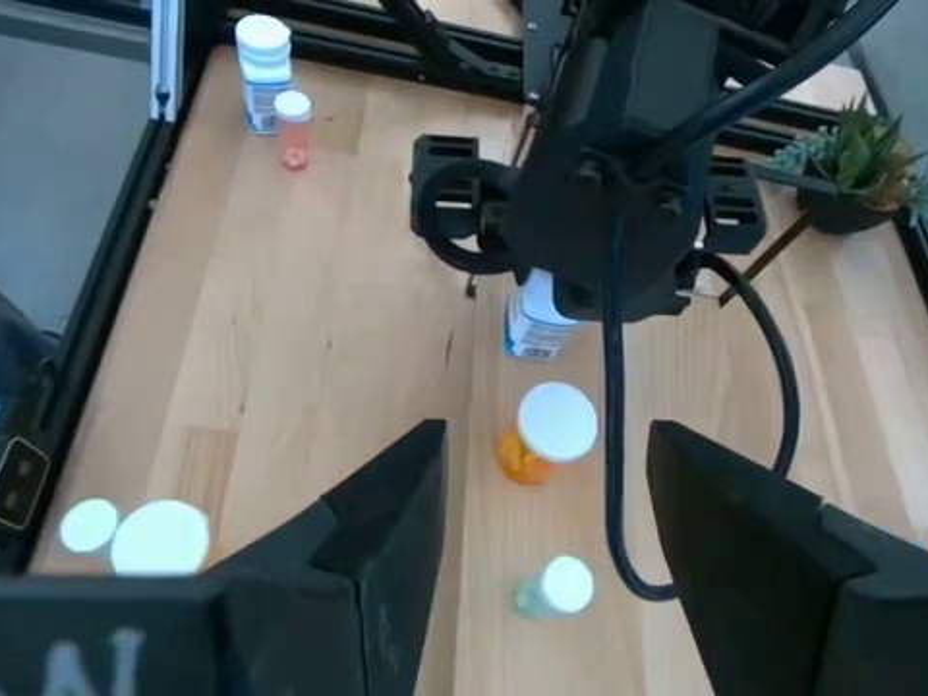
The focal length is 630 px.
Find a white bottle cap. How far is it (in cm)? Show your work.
Pixel: (557, 422)
Edge pixels: (557, 383), (557, 463)
Size in pixels = 463 - 383 = 80 px
Physical size ≈ 4.6 cm
Distance = focal length × physical size / size in pixels = 630 × 4.6 / 80 = 36.2 cm
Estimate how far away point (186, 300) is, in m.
0.46
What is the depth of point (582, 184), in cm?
19.6
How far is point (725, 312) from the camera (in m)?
0.57
